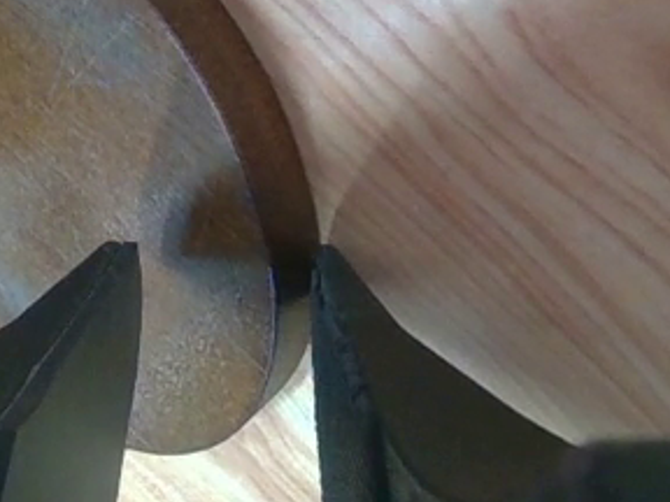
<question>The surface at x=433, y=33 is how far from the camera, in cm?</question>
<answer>The depth is 12.2 cm.</answer>
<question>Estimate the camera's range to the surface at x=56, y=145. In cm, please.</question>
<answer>Roughly 16.0 cm.</answer>
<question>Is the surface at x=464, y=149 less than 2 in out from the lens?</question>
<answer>no</answer>
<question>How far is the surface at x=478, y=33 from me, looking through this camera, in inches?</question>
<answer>It's roughly 4.7 in from the lens.</answer>
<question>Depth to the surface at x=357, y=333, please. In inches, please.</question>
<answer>Approximately 4.2 in.</answer>
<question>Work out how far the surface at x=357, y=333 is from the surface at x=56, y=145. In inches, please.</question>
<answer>roughly 3.0 in</answer>
